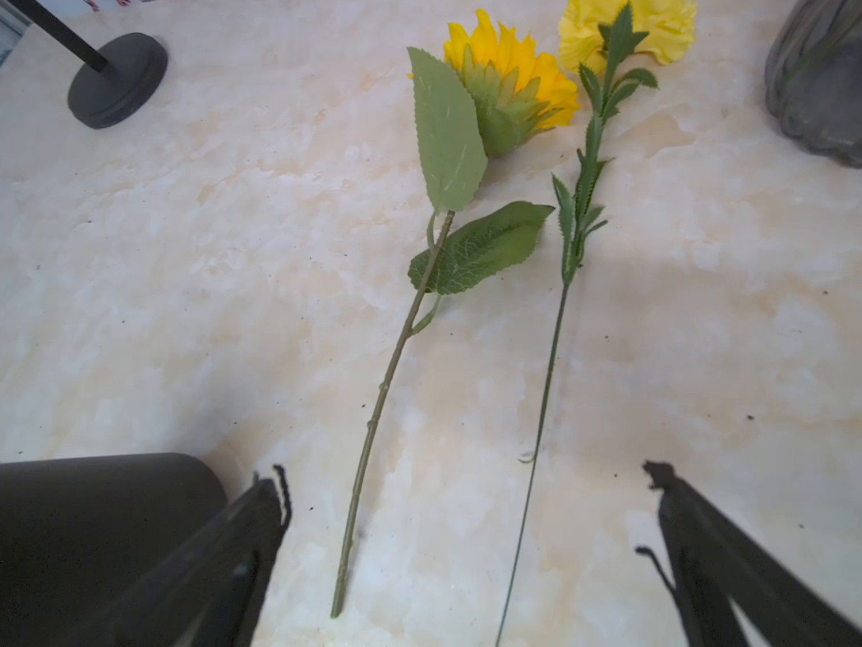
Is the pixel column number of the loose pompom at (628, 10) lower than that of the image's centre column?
no

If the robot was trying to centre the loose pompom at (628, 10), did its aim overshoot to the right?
no

